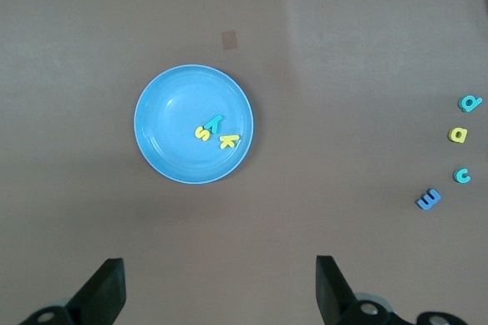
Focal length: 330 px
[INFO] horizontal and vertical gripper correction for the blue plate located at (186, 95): left: 84 millimetres / up: 104 millimetres
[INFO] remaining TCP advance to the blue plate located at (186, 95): 390 millimetres
